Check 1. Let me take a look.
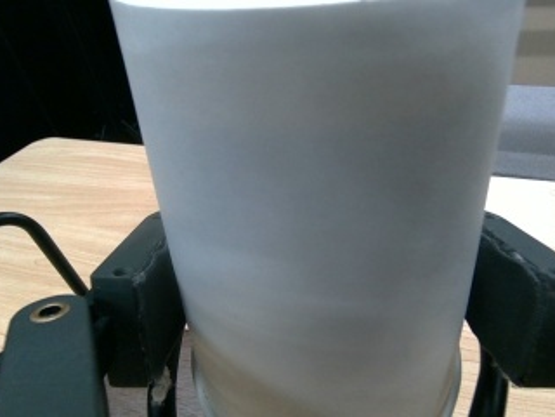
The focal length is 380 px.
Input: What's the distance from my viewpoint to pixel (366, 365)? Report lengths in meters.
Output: ~0.067 m
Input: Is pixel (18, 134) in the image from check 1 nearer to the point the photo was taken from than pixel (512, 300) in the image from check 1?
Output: nope
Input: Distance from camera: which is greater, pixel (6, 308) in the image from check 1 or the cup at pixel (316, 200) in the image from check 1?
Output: pixel (6, 308) in the image from check 1
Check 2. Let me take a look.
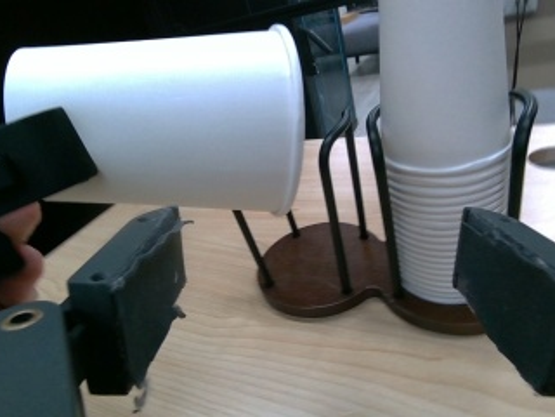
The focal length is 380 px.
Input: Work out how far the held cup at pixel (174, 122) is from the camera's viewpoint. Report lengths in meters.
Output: ~0.123 m
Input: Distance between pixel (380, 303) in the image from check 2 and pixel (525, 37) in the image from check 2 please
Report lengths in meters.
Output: ~1.377 m
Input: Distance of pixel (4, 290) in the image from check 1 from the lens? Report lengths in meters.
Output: ~0.304 m
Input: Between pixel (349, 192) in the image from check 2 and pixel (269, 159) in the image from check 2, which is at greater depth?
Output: pixel (349, 192) in the image from check 2
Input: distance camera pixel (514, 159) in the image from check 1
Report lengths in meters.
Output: ~1.490 m
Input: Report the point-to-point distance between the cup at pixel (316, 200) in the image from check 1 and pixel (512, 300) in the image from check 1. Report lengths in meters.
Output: ~0.047 m
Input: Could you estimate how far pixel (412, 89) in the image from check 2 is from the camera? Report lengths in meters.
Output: ~0.186 m
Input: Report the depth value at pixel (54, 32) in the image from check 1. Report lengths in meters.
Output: ~1.177 m
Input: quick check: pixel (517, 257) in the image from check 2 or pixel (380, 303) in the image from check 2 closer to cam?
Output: pixel (517, 257) in the image from check 2
